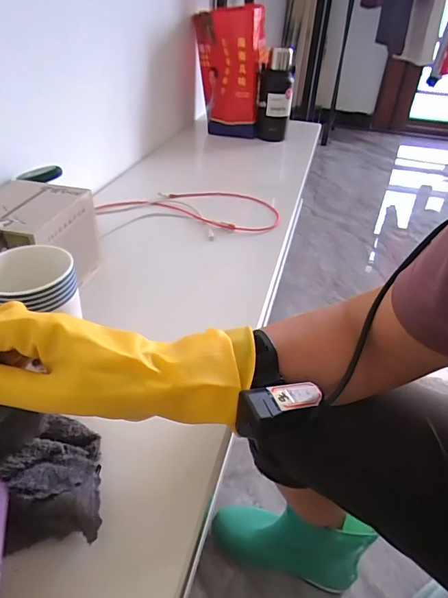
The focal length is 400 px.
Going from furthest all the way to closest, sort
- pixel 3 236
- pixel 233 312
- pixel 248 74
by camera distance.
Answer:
pixel 248 74
pixel 233 312
pixel 3 236

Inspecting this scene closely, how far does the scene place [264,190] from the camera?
4.117 ft

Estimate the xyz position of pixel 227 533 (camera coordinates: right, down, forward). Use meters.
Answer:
(0.005, 0.390, 0.664)

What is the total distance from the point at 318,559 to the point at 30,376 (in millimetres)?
564

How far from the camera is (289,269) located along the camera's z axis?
142.1 centimetres

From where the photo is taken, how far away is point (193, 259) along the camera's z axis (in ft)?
2.30

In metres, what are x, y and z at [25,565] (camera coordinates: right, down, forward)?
(-0.159, 0.213, 0.319)

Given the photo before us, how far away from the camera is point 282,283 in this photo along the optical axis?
4.463ft

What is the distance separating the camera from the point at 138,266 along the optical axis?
67.1cm

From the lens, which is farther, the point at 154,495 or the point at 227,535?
the point at 227,535

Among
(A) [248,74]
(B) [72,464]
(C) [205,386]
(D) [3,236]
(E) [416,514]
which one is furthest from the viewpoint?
(A) [248,74]

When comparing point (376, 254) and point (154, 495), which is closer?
point (154, 495)

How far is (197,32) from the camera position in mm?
1279

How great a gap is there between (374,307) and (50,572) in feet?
1.13

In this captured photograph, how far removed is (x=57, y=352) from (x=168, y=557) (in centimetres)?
23.3

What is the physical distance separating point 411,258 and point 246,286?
1.224 feet

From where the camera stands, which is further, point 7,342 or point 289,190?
point 289,190

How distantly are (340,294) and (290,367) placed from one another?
1064 mm

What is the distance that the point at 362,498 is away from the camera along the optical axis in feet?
1.30

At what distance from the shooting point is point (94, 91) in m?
1.42

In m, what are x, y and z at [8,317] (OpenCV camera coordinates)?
(-0.135, 0.012, 0.251)

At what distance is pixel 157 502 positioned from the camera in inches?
14.98

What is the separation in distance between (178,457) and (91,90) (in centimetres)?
141.4
